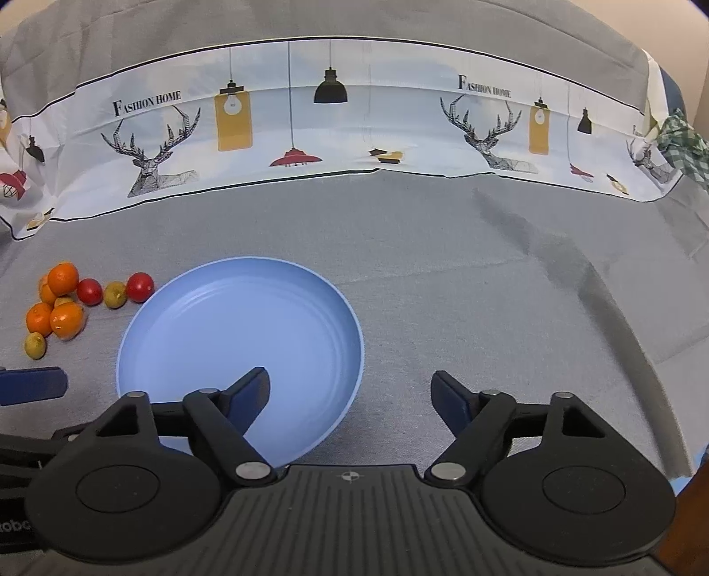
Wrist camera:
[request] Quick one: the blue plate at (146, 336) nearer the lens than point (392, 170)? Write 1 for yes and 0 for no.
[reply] 1
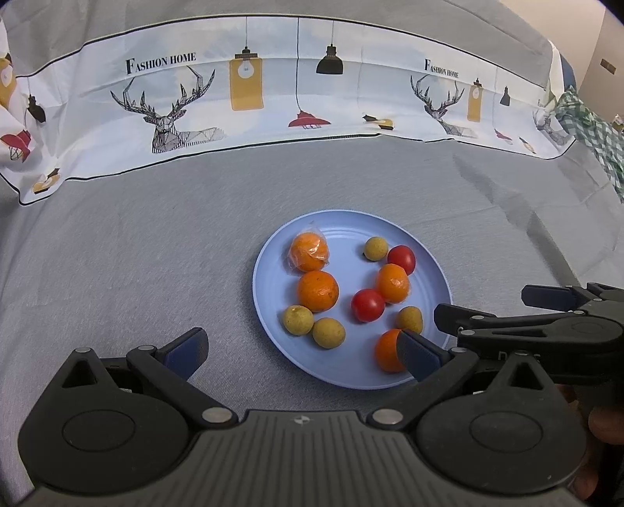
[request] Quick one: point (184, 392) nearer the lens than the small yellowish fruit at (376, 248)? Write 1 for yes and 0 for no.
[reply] 1
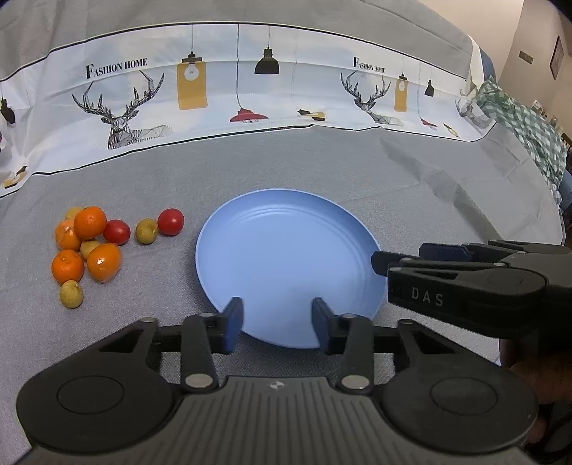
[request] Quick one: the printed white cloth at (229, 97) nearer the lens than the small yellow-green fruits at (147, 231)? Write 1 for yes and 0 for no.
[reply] 0
